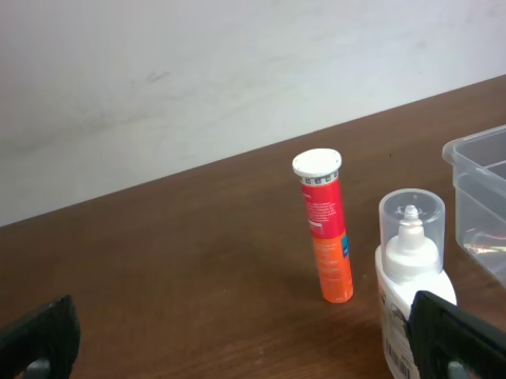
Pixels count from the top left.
Q1. Tell me whether the tube at column 323, row 224 sits left of the fingers.
A1. Nope

Q2. What forward distance along the gripper's pointing direction separates the fingertips from the tube at column 323, row 224? Roughly is fine.
A2. 146mm

